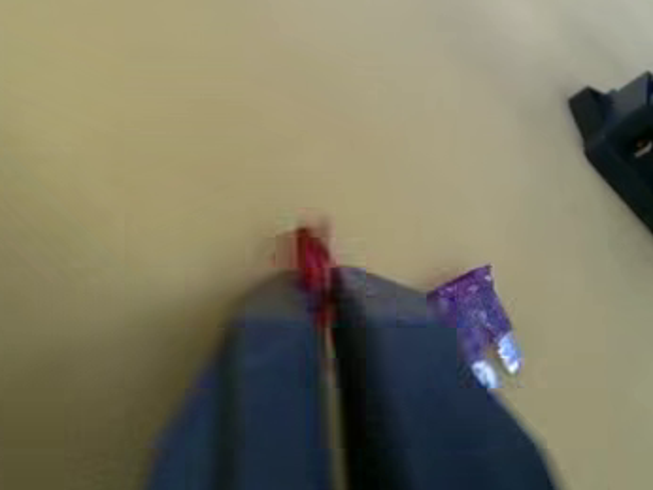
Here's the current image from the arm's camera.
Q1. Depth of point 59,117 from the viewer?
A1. 9.1cm

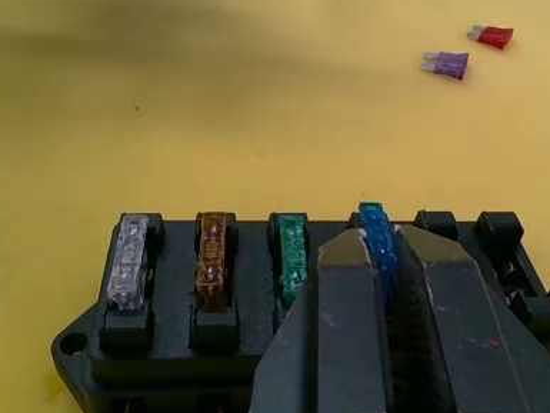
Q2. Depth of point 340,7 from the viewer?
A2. 25.6cm

